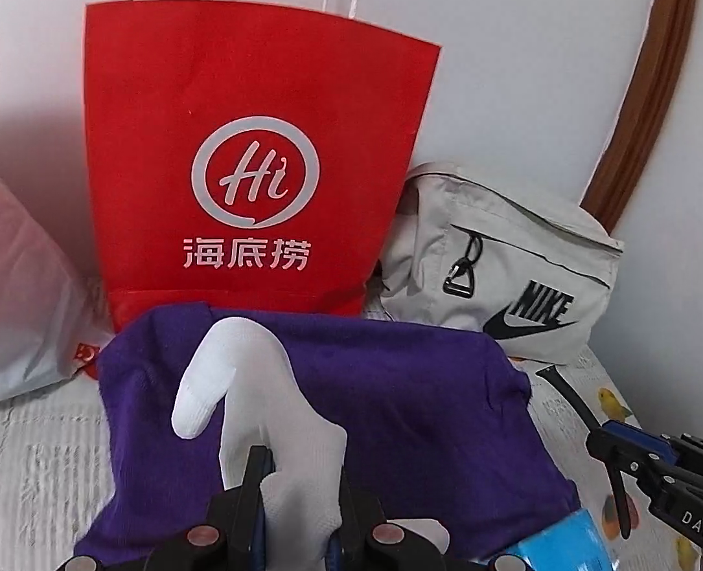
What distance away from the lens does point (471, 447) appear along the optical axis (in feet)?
1.050

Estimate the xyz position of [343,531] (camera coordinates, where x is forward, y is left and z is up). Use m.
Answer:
(0.069, 0.000, -0.049)

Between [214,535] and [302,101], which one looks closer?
[214,535]

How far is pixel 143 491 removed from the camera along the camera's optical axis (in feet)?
0.616

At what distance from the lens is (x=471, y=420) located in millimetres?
346

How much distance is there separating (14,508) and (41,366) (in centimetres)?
10.8

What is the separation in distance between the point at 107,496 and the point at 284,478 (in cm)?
20.1

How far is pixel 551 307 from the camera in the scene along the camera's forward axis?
1.343 ft

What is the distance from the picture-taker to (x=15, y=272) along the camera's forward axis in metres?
0.187

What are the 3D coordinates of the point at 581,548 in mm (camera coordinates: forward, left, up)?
(205, -177, -174)

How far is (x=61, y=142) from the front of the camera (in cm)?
27.0

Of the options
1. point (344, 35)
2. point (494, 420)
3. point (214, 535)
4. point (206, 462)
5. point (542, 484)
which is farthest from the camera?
point (494, 420)

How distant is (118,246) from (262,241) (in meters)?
0.108

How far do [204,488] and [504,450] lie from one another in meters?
0.262

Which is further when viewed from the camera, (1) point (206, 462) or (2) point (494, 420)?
(2) point (494, 420)

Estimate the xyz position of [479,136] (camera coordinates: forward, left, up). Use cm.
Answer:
(46.5, -16.6, 19.3)

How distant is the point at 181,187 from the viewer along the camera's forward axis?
0.796ft

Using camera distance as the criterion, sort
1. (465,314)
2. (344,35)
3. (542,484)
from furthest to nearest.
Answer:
(465,314) → (542,484) → (344,35)

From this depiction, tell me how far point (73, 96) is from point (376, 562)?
0.379 metres

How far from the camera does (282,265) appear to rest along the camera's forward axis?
1.016 feet

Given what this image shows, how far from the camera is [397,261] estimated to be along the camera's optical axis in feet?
1.303

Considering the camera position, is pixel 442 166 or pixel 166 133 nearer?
pixel 166 133

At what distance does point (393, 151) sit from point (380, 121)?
0.088 feet
